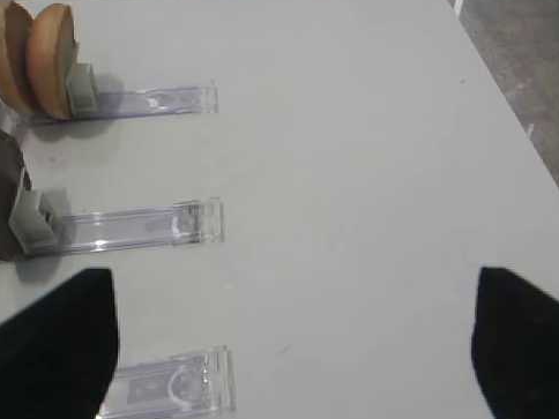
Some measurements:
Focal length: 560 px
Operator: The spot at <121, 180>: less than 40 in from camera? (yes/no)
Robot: yes
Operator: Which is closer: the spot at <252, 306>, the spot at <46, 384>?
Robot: the spot at <46, 384>
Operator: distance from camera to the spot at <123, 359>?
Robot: 14.2 in
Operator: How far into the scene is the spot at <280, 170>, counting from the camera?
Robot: 18.5 in
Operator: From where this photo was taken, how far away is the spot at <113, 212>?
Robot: 17.3 in
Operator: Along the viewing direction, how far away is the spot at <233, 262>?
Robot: 16.1 in
